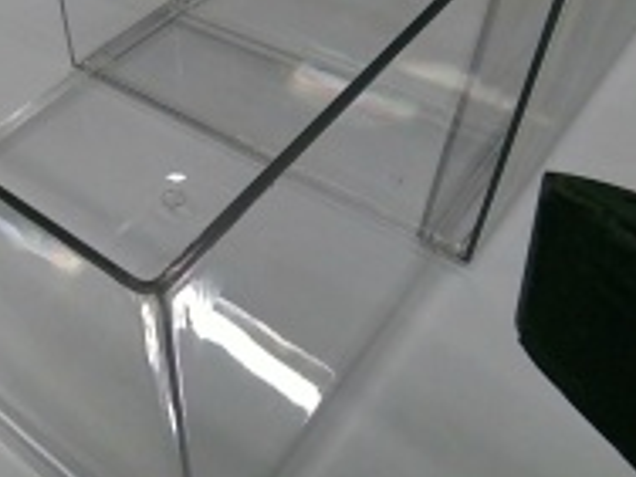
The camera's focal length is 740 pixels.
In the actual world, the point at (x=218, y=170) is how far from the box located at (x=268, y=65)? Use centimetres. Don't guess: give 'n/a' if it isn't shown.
5.4 centimeters
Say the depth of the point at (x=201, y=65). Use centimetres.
26.0 centimeters
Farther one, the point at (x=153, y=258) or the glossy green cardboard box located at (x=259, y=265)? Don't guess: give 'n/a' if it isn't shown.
n/a
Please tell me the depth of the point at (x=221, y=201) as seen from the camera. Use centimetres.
22.3 centimeters
